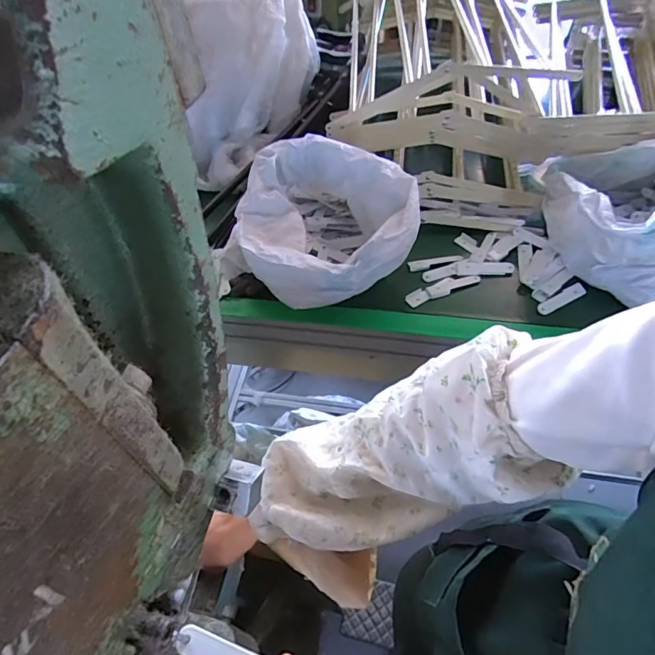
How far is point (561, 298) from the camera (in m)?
0.728
